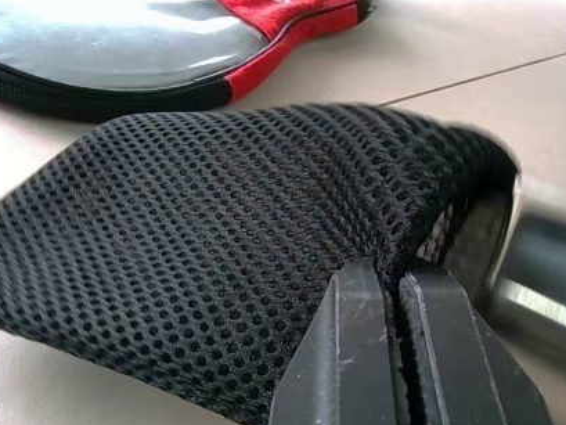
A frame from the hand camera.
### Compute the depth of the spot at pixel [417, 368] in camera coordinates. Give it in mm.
The z-distance from the camera to the spot at pixel [417, 368] is 64 mm.

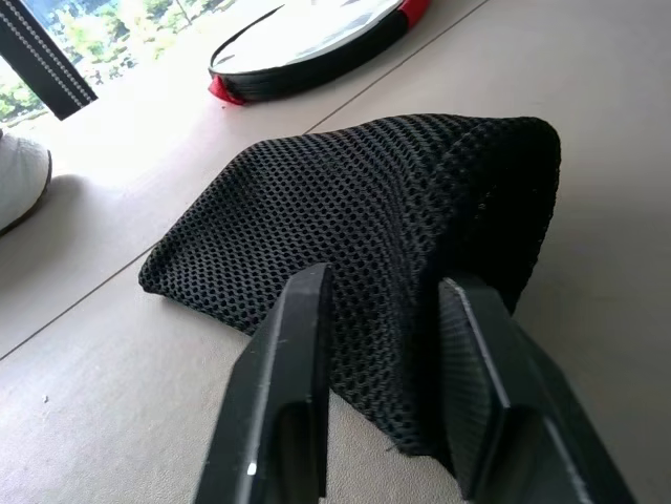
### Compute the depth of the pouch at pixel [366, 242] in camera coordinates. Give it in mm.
The z-distance from the camera to the pouch at pixel [366, 242] is 138 mm.

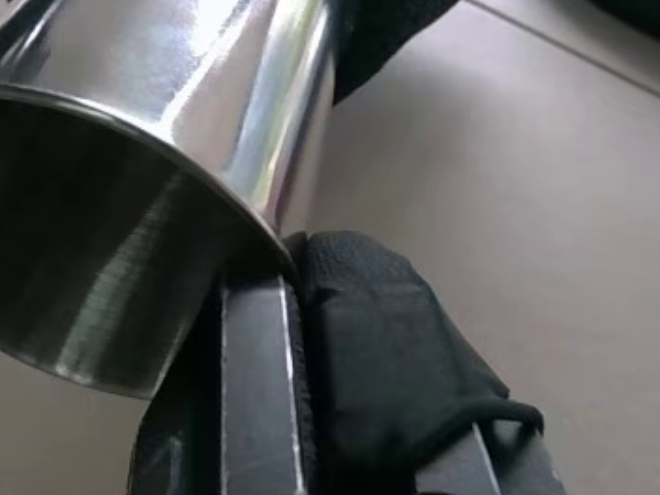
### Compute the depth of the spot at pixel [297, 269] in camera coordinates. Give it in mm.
The z-distance from the camera to the spot at pixel [297, 269] is 76 mm.

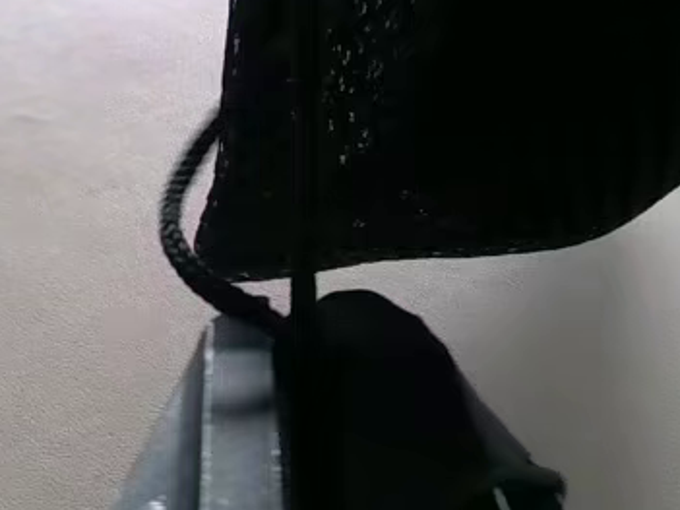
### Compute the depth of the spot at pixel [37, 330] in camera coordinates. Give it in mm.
The z-distance from the camera to the spot at pixel [37, 330] is 127 mm.

